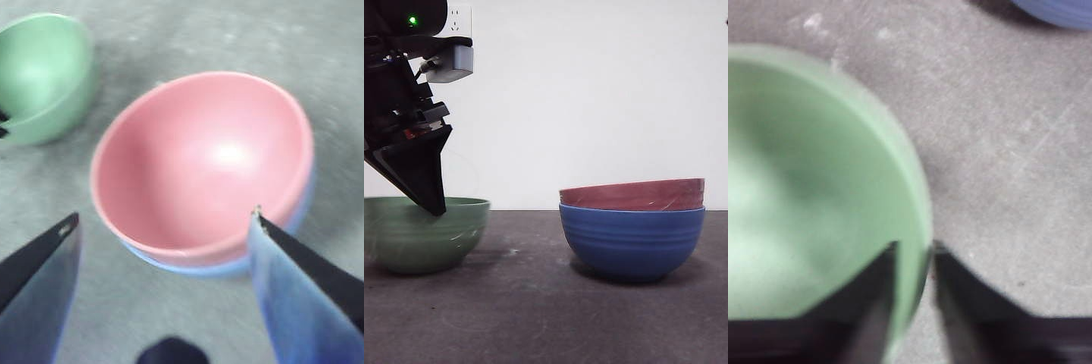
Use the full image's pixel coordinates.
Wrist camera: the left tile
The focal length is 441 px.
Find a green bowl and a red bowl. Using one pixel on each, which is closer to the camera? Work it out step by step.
Green bowl: at (36, 77), depth ≈ 51.2 cm
Red bowl: at (207, 160), depth ≈ 37.0 cm
Compare the depths: 37.0 < 51.2
Answer: red bowl
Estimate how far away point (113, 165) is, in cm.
33.0
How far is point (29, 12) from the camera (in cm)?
61.3
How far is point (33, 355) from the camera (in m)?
0.09
